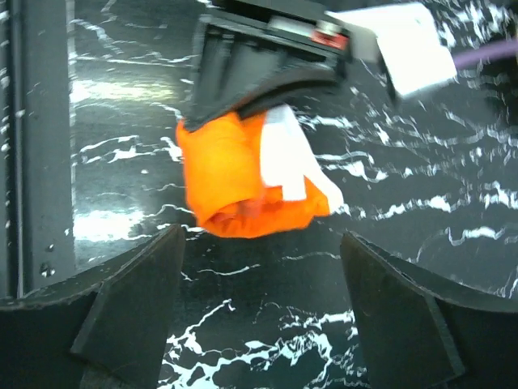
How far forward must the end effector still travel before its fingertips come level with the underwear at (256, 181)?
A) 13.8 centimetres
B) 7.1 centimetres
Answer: B) 7.1 centimetres
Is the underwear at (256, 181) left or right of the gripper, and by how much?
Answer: Left: 0.2 centimetres.
